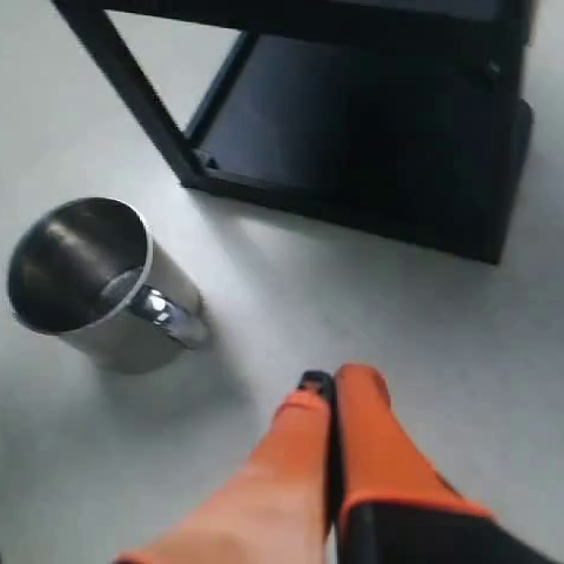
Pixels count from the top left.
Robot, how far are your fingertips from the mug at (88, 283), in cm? 30.5
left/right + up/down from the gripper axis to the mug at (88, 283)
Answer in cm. left by 15.9, then down by 7.5
